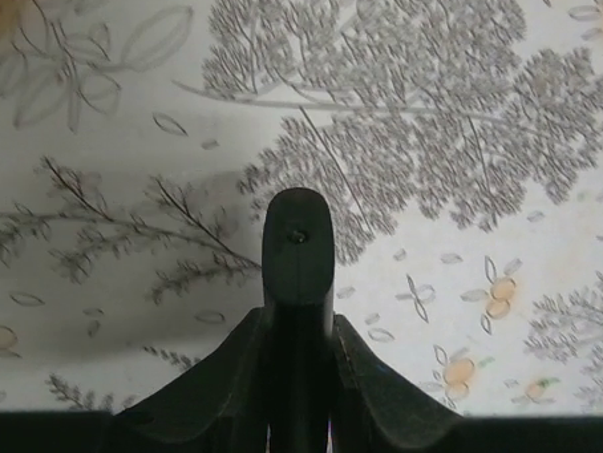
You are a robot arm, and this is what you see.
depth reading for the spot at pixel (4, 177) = 12.9 centimeters.
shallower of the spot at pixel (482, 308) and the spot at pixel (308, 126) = The spot at pixel (308, 126).
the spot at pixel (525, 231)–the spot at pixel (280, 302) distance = 11.6 centimeters.
